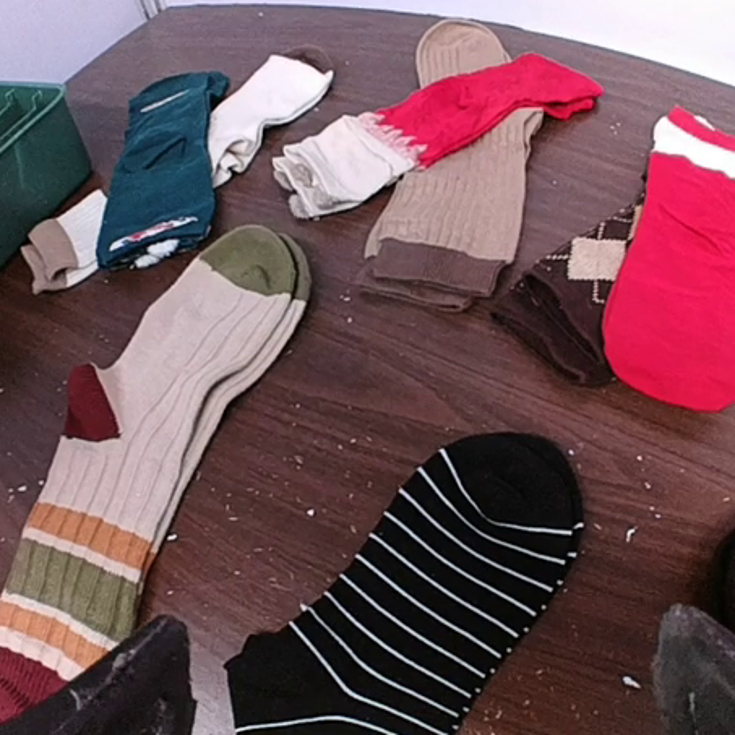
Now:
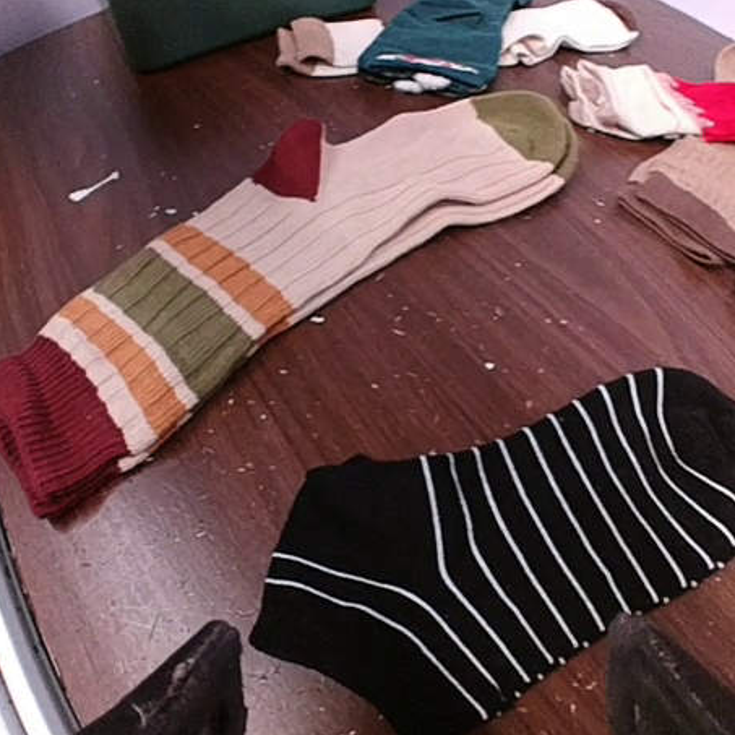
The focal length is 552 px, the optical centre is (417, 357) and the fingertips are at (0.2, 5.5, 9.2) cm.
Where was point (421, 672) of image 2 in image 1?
out of view
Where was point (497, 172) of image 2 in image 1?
[247, 327]
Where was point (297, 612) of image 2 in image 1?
out of view
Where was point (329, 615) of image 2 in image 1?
out of view
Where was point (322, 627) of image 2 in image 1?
out of view
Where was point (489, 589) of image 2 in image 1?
[387, 687]
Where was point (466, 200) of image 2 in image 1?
[232, 371]
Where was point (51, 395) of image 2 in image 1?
[29, 692]
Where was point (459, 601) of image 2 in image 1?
[370, 704]
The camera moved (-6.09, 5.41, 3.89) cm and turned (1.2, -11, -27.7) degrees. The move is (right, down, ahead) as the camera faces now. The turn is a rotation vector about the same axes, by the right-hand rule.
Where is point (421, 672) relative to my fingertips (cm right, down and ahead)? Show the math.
In image 1: out of view, so can't triangulate
Depth by eye ≈ 14.6 cm
Right of the camera ≈ 0.1 cm
Down from the camera ≈ 9.4 cm
Offset = (right, down, depth) − fingertips = (0.1, 9.4, 14.6) − (0.2, 5.5, 9.2) = (-0.1, 3.9, 5.4) cm
Would closing now pinch that exact spot? no
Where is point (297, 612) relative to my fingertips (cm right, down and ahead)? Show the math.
In image 1: out of view, so can't triangulate
Depth by eye ≈ 15.2 cm
Right of the camera ≈ -3.6 cm
Down from the camera ≈ 7.7 cm
Offset = (right, down, depth) − fingertips = (-3.6, 7.7, 15.2) − (0.2, 5.5, 9.2) = (-3.8, 2.2, 6.0) cm
Would closing now pinch that exact spot? no
